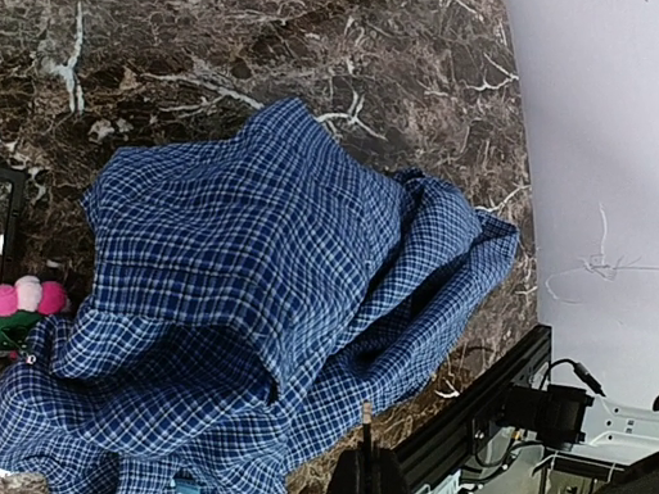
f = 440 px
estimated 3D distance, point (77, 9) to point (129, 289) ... 191mm.
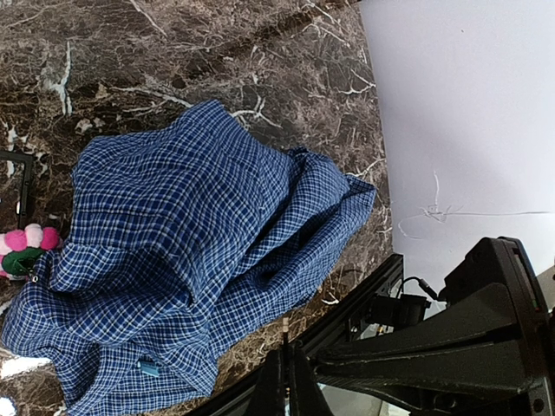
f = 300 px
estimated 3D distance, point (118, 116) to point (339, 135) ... 375mm.
